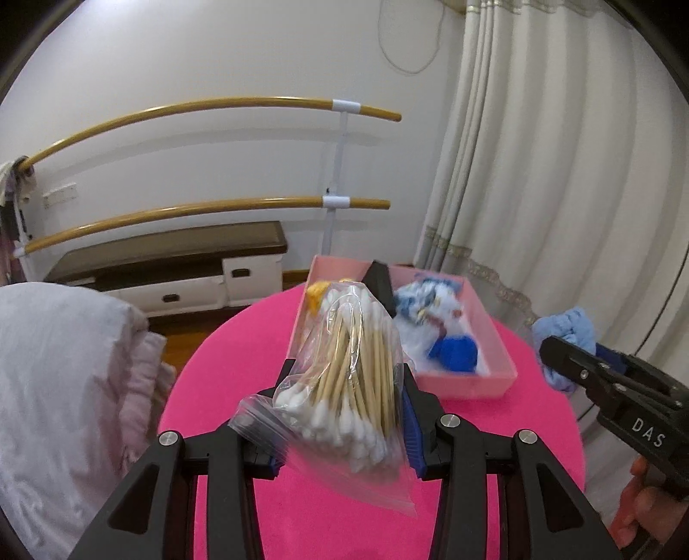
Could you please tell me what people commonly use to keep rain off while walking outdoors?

An umbrella

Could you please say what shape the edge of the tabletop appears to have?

The tabletop has a rounded, curved edge.

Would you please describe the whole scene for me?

A black gripper holds a clear bag of cotton swabs above a bright pink table, where a pink container holds assorted items. Another gripper at the right holds a light blue fabric item. Behind them are two wooden rails by a pale wall, a low cabinet with a dark top, and a light curtain, with pale bedding at the left.

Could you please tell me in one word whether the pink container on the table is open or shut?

Open

need distance the low dark-topped cabinet seen at (172, 254) to the point seen at (379, 276)
Measure in mm. Use a full sentence.

The vector from the low dark-topped cabinet seen at (172, 254) to the point seen at (379, 276) has a length of 1095 millimetres.

what is distance of the low dark-topped cabinet seen at (172, 254) to the camera
Measure in mm. Use a full sentence.

From the viewpoint of this photo, the low dark-topped cabinet seen at (172, 254) is 1085 millimetres away.

